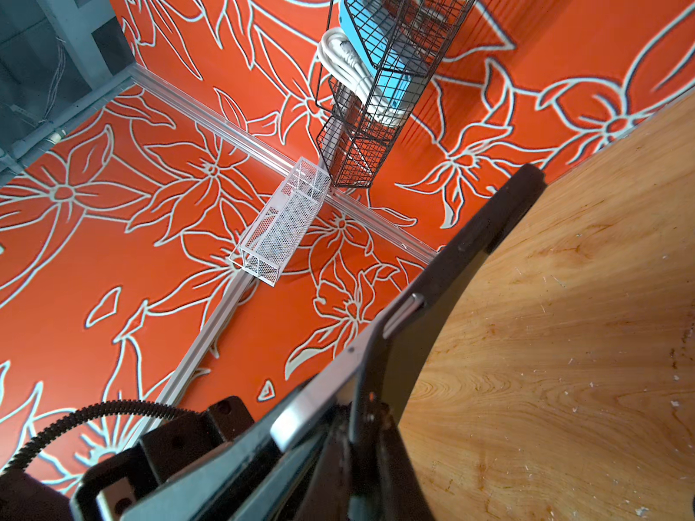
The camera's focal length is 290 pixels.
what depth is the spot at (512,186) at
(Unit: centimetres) The camera is separated from the spot at (512,186) by 11.1 cm.
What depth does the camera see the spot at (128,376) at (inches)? The spot at (128,376) appears at a camera distance of 23.8 in.
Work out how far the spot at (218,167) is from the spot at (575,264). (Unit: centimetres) The vector from the spot at (218,167) to the spot at (575,264) has a length of 79.9 cm.
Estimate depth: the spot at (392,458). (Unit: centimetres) The depth of the spot at (392,458) is 7.0 cm.
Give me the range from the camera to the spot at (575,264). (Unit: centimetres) The distance between the lens and the spot at (575,264) is 35.0 cm.
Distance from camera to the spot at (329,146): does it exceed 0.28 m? Yep.
